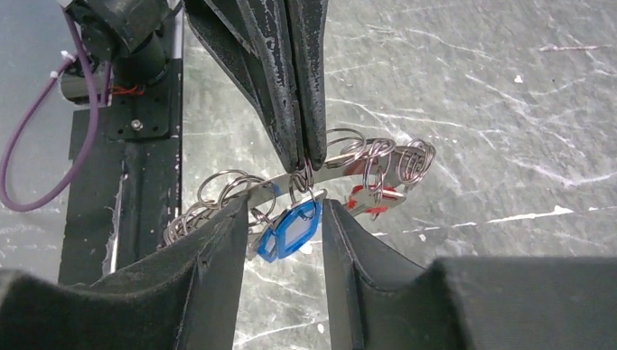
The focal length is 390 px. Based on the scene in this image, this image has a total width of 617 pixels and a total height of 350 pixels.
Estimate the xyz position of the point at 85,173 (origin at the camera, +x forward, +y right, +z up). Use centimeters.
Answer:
(43.3, -25.1, 0.2)

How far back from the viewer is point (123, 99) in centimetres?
46.4

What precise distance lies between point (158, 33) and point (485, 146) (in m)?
0.438

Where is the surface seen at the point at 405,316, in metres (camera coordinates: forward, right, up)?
(0.048, 0.012, -0.017)

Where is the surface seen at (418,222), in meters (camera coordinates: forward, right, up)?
(0.431, 0.120, -0.051)

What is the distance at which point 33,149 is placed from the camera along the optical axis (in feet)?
1.448

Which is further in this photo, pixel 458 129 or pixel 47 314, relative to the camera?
pixel 458 129

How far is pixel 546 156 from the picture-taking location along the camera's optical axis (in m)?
0.468

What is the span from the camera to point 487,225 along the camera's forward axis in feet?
1.420

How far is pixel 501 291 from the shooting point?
33 millimetres

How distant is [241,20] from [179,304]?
0.096 m

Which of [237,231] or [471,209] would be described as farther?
[471,209]

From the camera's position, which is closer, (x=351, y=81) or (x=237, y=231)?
(x=237, y=231)

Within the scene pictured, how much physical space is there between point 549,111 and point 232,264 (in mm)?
509

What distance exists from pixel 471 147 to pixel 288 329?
29.3 centimetres

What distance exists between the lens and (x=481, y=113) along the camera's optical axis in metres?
0.488

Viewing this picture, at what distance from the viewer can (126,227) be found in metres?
0.412

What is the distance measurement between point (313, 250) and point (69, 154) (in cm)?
29.9

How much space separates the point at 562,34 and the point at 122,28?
1.860ft

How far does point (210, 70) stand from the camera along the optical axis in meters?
0.498

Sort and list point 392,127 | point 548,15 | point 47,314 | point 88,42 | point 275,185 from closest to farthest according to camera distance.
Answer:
point 47,314 < point 275,185 < point 88,42 < point 392,127 < point 548,15

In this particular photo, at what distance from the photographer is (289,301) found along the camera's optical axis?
15.50 inches

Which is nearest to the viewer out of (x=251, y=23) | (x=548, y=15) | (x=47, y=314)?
(x=47, y=314)
